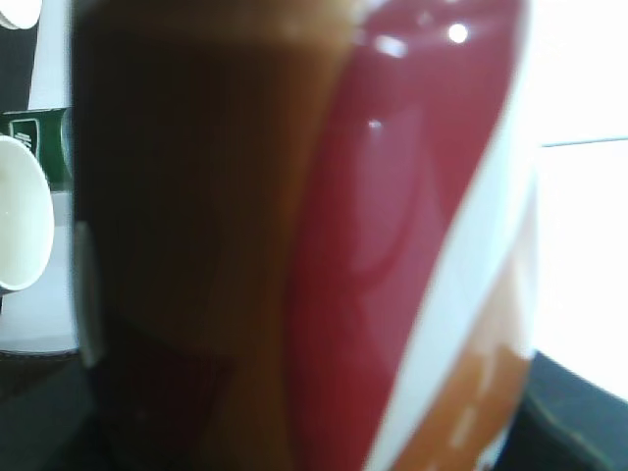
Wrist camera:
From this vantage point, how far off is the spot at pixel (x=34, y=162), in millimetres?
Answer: 335
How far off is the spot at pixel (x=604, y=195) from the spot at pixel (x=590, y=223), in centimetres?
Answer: 3.3
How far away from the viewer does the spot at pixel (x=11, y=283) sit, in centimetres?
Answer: 28.8
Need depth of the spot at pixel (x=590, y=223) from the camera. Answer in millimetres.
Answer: 484
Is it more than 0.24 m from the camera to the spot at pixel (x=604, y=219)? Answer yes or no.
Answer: yes
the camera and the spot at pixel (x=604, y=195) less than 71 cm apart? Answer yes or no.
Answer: yes
